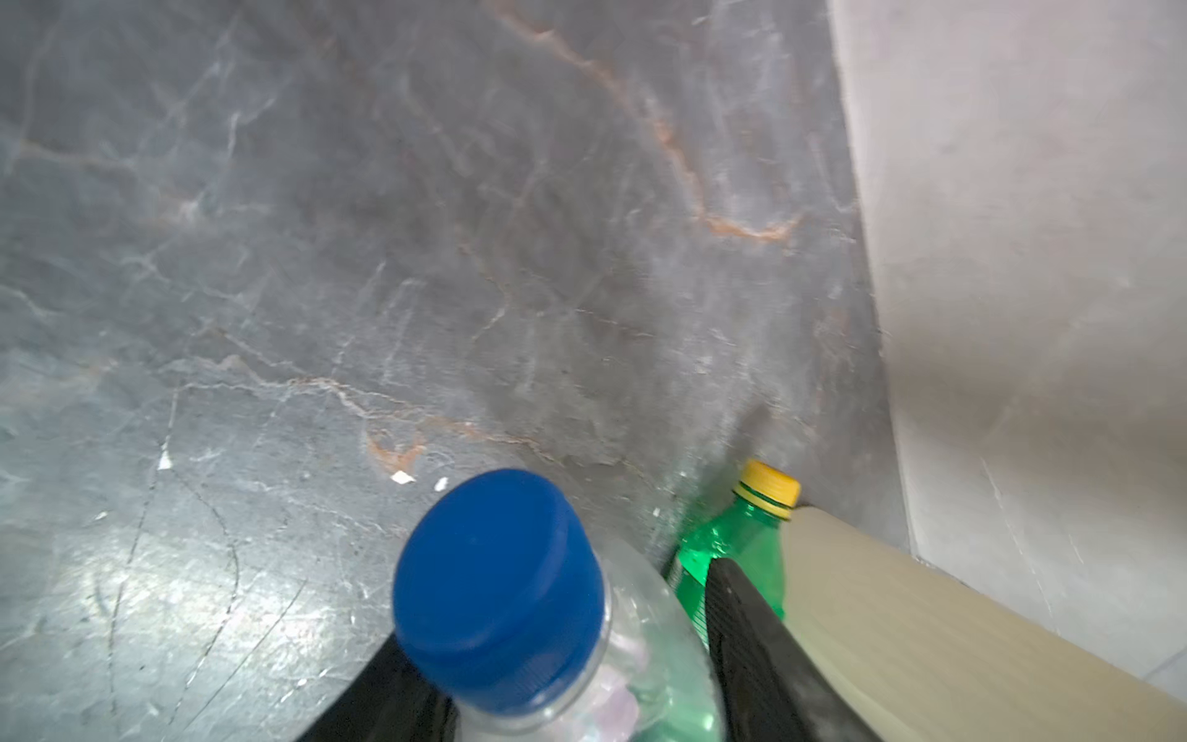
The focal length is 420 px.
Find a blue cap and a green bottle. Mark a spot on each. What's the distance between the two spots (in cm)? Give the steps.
Blue cap: pixel (496, 593), depth ≈ 5.6 cm
Green bottle: pixel (739, 534), depth ≈ 21.9 cm
Gap across the image ≈ 10.9 cm
Depth gap = 21.9 - 5.6 = 16.3 cm
Straight-line distance = √(gap across the image² + depth gap²) = √(10.9² + 16.3²) = 19.6 cm
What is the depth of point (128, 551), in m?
0.107
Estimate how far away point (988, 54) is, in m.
0.195
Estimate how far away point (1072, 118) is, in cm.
19.3
